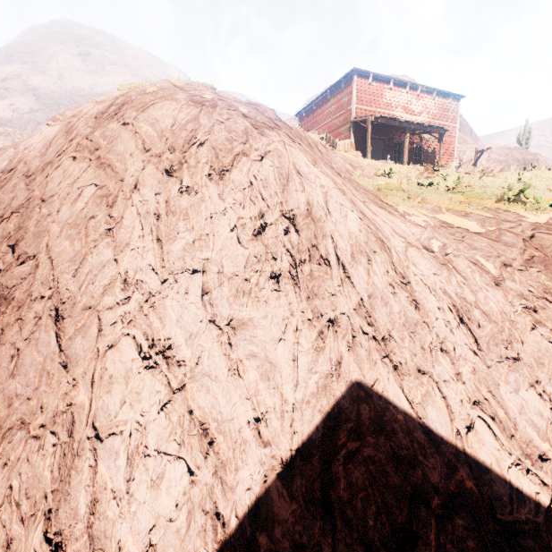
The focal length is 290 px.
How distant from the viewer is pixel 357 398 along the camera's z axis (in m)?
3.38

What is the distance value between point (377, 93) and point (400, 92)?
2006mm

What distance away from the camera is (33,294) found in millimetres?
3842

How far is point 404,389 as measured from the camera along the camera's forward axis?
11.5 feet

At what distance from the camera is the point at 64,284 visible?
385cm

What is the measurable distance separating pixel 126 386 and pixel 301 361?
2034 mm

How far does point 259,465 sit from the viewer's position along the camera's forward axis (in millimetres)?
3098

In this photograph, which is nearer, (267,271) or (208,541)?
(208,541)

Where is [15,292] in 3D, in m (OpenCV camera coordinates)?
(-3.57, 0.22, 3.91)

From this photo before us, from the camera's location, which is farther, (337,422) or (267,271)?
(267,271)

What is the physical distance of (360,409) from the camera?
131 inches

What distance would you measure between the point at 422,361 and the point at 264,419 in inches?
82.9

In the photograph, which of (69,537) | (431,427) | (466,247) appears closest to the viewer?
(69,537)

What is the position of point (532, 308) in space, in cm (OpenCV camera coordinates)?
(376, 47, 422)

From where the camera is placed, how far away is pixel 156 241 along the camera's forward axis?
4.03 m

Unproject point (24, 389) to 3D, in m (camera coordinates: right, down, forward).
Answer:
(-2.86, 1.29, 3.25)

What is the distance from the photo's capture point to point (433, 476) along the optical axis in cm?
316

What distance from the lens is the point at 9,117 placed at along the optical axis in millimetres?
65135

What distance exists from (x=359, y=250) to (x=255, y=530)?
136 inches

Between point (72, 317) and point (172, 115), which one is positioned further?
point (172, 115)

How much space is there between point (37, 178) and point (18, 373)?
3811mm

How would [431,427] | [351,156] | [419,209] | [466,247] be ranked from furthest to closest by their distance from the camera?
[351,156], [419,209], [466,247], [431,427]

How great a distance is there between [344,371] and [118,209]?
3975 mm
